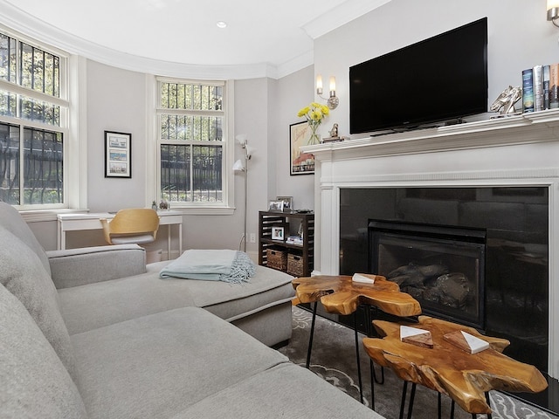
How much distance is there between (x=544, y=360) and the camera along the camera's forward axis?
5.64ft

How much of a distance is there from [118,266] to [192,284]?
52 centimetres

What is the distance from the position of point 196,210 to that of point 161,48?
202 cm

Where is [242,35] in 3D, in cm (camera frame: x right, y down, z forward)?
(-40, -188, 341)

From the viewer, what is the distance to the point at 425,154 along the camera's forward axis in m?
2.27

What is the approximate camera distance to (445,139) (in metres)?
2.11

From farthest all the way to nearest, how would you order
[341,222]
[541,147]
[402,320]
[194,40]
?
[194,40] > [341,222] > [402,320] > [541,147]

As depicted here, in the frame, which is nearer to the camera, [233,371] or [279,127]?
[233,371]

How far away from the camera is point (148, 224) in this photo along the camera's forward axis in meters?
3.47

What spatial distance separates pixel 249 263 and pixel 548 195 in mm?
1706

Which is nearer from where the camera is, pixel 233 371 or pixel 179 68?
pixel 233 371

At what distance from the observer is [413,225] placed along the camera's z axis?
93.0 inches

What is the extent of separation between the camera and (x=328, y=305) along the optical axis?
4.48 feet

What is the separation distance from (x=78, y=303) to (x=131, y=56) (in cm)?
354

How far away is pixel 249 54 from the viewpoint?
391 centimetres

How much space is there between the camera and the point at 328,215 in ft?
9.65

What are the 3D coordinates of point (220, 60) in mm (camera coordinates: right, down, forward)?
(-762, -1925, 4090)

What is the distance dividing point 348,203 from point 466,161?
1000 millimetres

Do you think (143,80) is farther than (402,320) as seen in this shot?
Yes

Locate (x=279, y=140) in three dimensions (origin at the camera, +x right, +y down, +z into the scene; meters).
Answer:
(0.01, -0.94, 4.29)

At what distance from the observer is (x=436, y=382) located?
2.85ft

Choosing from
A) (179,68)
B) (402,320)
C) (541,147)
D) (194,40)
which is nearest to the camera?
(541,147)

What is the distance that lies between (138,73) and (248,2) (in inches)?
77.9
